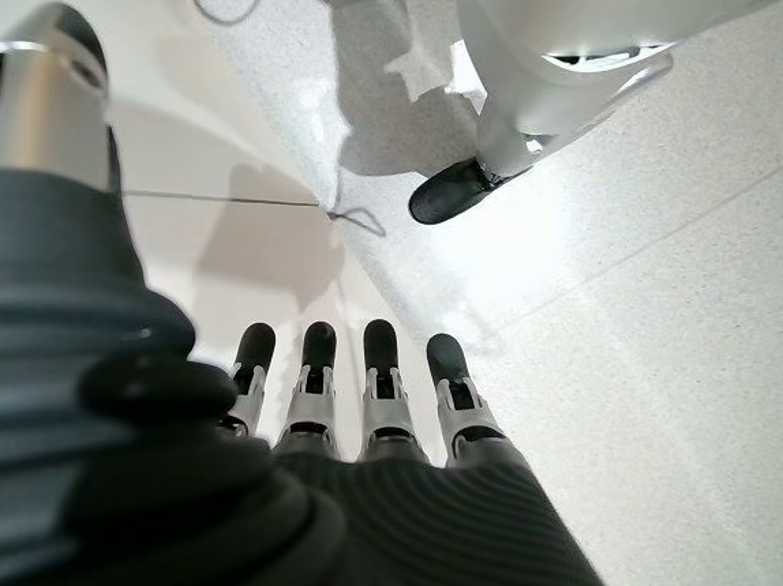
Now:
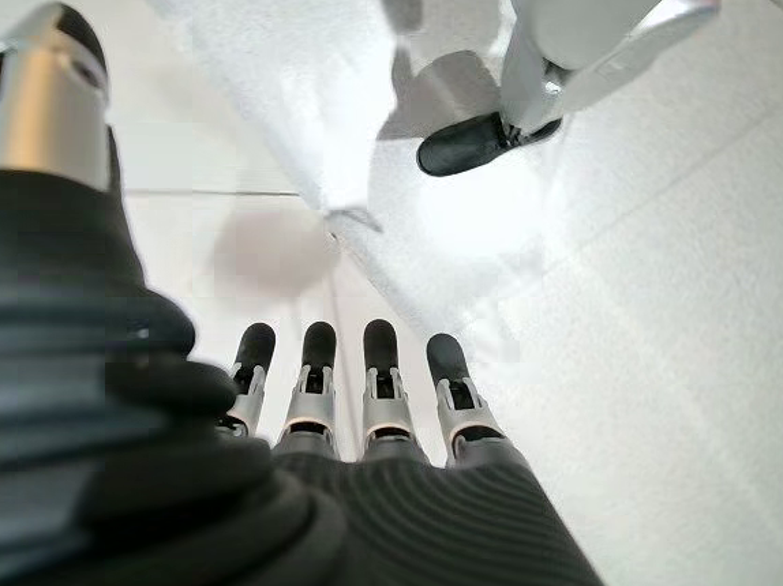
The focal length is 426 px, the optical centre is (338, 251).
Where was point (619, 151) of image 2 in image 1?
[632, 192]
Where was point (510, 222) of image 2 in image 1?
[522, 251]
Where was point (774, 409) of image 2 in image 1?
[764, 455]
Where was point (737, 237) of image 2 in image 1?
[740, 285]
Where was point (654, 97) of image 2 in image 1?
[669, 144]
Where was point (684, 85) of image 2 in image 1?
[698, 135]
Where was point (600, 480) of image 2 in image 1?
[590, 510]
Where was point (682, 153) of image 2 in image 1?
[693, 199]
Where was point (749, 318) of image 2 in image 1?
[747, 364]
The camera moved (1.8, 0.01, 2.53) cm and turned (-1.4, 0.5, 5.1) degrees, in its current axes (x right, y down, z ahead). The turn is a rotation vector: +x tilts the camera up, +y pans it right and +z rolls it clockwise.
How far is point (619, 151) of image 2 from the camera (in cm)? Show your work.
Same point in image 1: (632, 192)
Lens distortion: too large to triangulate
Estimated depth ≈ 57.3 cm
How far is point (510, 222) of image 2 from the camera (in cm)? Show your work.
Same point in image 1: (522, 251)
Lens distortion: small
Corrected for the turn = (522, 251) rotated by (1.4, -0.5, -5.1) degrees = (517, 224)
Parallax in x = 517 - 510 = 7 px, too small to triangulate
Estimated depth ≈ 59.4 cm
